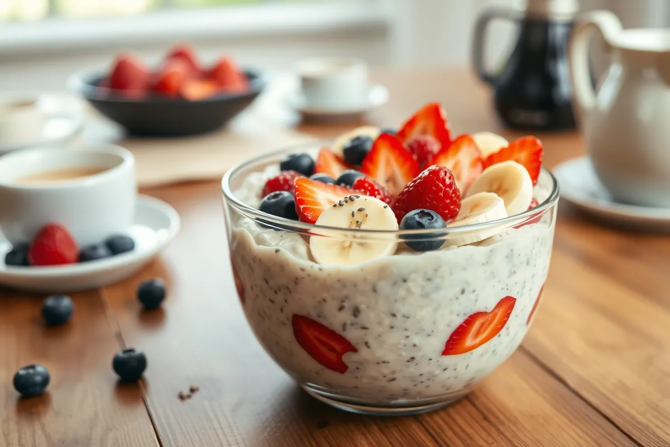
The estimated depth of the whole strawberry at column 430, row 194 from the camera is 0.479 m.
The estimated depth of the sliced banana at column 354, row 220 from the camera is 0.472 m.
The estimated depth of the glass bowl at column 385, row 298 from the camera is 0.460 m.
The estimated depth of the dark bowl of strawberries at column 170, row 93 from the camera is 0.986 m.
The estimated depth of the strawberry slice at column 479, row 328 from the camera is 0.477 m.
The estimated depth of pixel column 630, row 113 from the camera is 0.711 m.
